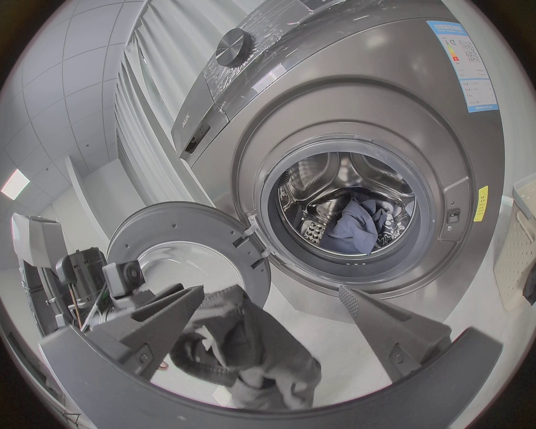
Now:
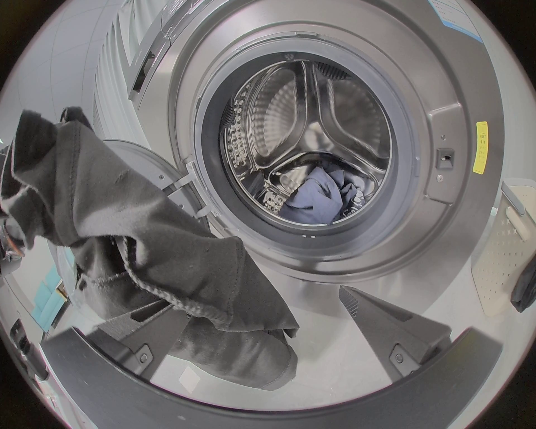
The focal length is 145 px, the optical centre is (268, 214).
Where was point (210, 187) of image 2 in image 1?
[272, 236]
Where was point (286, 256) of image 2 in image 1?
[336, 283]
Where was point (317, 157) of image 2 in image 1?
[350, 191]
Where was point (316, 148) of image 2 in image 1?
[347, 181]
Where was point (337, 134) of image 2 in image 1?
[365, 169]
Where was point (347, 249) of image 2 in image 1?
[386, 276]
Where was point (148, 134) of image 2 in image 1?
[204, 189]
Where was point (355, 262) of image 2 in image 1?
[391, 283]
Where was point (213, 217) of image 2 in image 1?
[273, 257]
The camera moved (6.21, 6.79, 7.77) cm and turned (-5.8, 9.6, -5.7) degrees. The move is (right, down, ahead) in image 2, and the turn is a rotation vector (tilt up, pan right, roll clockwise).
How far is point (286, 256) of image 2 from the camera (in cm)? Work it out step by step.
Same point in image 1: (336, 283)
Lens distortion: too large to triangulate
Depth ~ 29.2 cm
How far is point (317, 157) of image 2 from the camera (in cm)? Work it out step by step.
Same point in image 1: (350, 191)
Lens distortion: too large to triangulate
Depth ~ 42.1 cm
